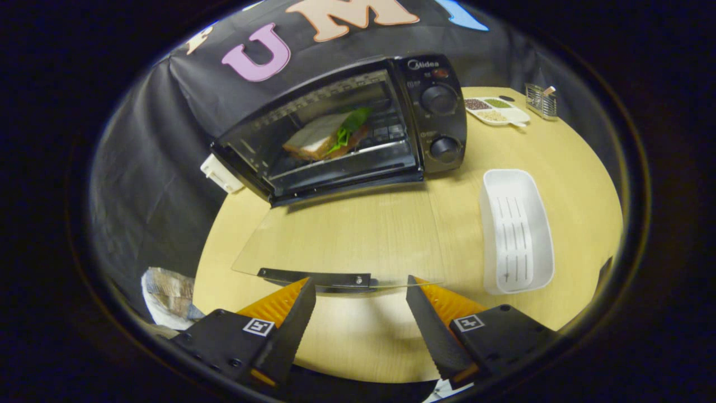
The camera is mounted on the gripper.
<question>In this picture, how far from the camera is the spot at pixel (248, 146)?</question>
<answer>0.246 m.</answer>
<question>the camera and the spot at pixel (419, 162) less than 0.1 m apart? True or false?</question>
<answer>False.</answer>
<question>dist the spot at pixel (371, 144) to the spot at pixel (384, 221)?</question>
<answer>0.123 m.</answer>
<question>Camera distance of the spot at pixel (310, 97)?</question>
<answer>0.151 m.</answer>
